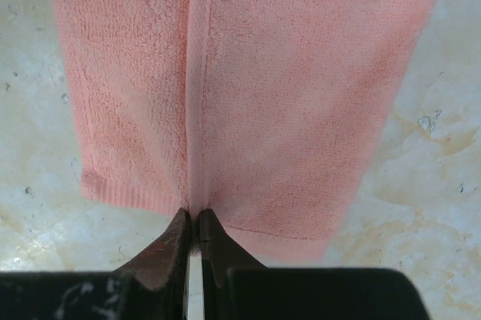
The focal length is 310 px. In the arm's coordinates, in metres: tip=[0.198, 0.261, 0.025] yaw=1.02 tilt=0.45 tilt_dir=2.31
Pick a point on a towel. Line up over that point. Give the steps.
Towel: at (233, 92)
Spot straight below the gripper: (193, 191)
Gap right in the image: about 0.021 m
Gap up in the image: about 0.053 m
Image right, in the arm's axes = (cos(yaw), sin(yaw)) = (cos(1.02), sin(1.02)) = (0.523, 0.852)
Image up, in the arm's axes = (-sin(yaw), cos(yaw)) = (-0.852, 0.523)
Move = gap right * image right + gap up * image up = 0.021 * (0.523, 0.852) + 0.053 * (-0.852, 0.523) = (-0.034, 0.046) m
New position = tip + move = (0.198, 0.261) + (-0.034, 0.046) = (0.164, 0.307) m
Distance to move = sqrt((-0.034)^2 + 0.046^2) = 0.057 m
Lined up before the move (within 0.02 m)? 0.057 >= 0.02, so no
